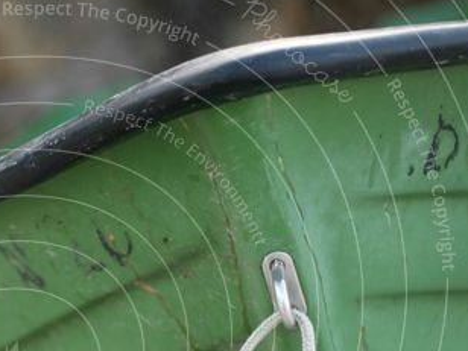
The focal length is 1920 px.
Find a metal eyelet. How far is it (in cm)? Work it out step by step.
Location: (283, 286)
Edges: (274, 251), (295, 325)
Size in the image = √((295 − 274)² + (325 − 251)²) = 77 px
True size ≈ 6.5 cm
Distance = focal length × true size / size in the image = 1920 × 6.5 / 77 = 162.1 cm
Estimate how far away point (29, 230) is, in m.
1.653
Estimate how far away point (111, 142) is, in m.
1.562
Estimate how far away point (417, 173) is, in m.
1.626
